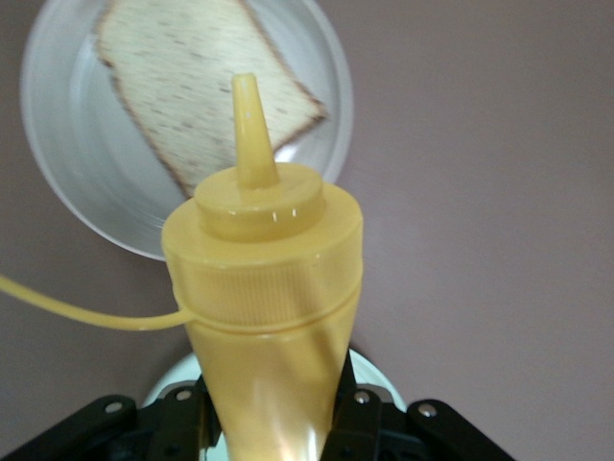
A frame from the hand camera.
Prompt: Locate the yellow squeeze bottle with one point.
Response: (x=264, y=289)

Prompt: Judge whether the surface at (x=170, y=157) lies more than 18 centimetres away from the camera. Return a boolean.
Response: true

Prompt: Depth of the surface at (x=22, y=201) from the viewer?
Response: ~25.4 centimetres

